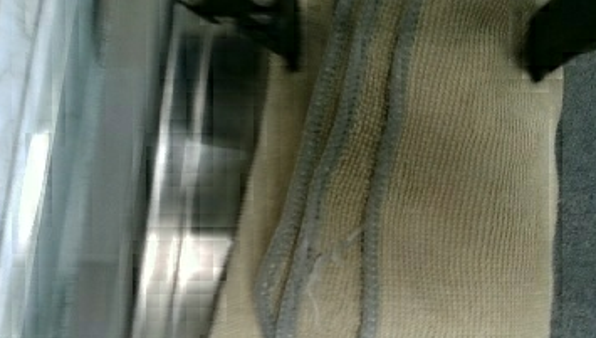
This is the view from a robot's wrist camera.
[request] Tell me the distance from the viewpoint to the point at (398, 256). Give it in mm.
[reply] Around 143 mm
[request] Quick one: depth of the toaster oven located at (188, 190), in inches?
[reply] Around 6.6 in
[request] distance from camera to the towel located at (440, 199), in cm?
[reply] Around 14.7 cm
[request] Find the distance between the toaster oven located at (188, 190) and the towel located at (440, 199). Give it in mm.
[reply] Around 79 mm
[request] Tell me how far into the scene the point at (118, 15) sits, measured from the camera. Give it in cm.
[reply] Around 17.2 cm
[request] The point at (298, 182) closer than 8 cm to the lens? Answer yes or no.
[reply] No
